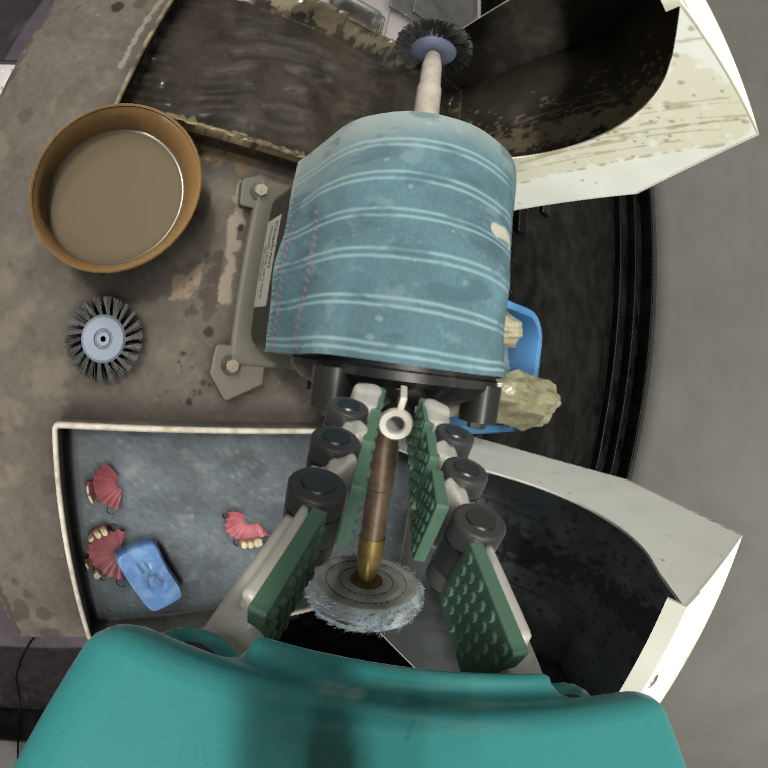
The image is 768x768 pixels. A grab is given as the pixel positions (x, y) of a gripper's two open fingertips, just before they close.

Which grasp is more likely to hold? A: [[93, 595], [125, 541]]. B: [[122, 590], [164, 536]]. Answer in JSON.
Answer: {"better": "B", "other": "finger_hits_object"}

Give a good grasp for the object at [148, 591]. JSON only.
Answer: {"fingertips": [[118, 594], [163, 527]]}

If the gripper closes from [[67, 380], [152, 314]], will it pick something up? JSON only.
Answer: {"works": true}

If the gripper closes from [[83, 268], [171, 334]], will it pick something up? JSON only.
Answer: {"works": false, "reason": "slips"}

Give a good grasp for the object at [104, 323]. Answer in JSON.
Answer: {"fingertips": [[56, 360], [151, 315]]}

